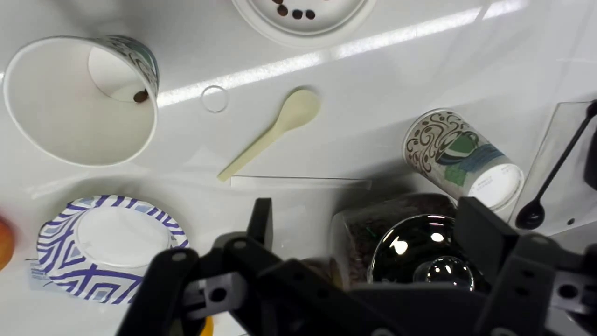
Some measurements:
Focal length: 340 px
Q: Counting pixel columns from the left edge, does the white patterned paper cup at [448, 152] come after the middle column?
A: Yes
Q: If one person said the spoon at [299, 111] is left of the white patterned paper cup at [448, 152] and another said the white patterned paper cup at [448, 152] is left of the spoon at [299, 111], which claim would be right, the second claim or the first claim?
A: The first claim
